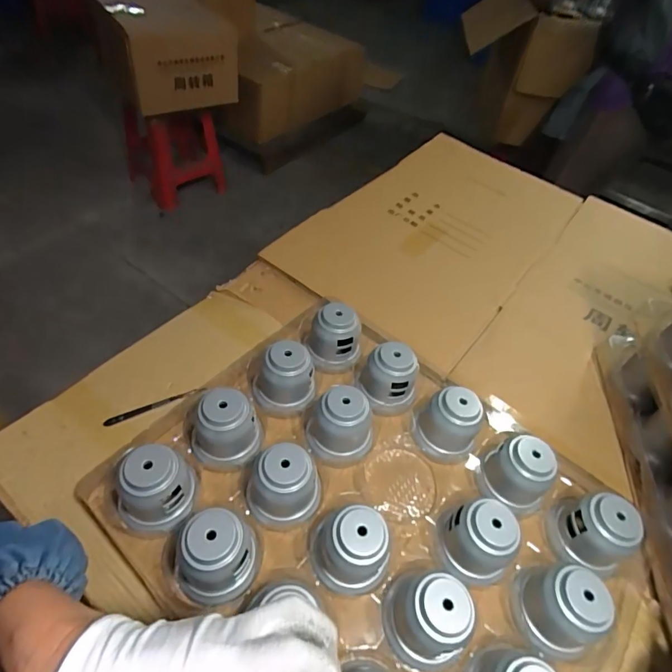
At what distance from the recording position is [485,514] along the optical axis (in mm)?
491

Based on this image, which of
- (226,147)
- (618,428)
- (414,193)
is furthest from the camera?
(226,147)

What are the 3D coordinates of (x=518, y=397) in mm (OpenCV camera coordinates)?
(299, 100, 733)

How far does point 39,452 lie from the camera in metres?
0.569

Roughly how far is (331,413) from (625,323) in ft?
2.030

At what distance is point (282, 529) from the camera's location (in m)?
0.531

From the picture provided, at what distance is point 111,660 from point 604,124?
182.1cm

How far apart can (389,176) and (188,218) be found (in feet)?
4.366

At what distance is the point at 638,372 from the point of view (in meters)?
0.687

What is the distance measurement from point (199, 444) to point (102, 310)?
52.82 inches

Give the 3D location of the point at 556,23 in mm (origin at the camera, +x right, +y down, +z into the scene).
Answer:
(763, -1081, 1550)

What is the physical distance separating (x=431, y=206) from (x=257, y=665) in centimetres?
92.4

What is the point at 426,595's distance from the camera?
1.425ft

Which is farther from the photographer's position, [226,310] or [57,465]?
[226,310]

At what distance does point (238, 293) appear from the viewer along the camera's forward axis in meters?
0.768

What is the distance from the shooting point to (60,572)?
0.278m

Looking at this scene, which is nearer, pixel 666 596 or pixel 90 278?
pixel 666 596

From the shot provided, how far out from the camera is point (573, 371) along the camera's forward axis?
752 mm

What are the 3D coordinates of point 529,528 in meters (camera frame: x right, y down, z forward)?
(0.243, 0.241, 0.562)

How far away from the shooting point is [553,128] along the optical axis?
158.2cm

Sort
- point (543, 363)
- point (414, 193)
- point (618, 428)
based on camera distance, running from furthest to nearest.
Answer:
point (414, 193) > point (543, 363) > point (618, 428)

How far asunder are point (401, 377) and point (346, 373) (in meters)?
0.106

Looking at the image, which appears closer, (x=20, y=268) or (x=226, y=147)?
(x=20, y=268)
